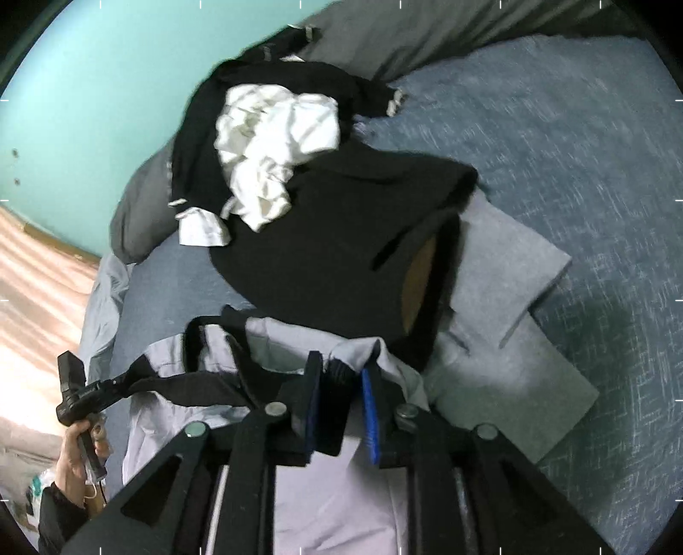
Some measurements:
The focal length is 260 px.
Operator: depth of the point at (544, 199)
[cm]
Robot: 15.1 cm
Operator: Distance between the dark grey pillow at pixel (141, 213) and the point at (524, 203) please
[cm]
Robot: 95.8 cm
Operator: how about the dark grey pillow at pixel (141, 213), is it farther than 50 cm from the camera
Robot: yes
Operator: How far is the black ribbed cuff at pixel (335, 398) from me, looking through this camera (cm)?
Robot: 10.4 cm
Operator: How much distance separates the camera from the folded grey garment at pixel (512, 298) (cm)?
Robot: 13.4 cm
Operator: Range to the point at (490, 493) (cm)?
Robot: 4.0 cm
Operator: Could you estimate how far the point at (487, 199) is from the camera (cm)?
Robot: 18.2 cm
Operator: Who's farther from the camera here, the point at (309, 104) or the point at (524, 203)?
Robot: the point at (309, 104)
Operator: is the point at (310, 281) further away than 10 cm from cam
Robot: yes
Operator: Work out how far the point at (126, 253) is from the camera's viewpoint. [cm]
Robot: 79.1 cm
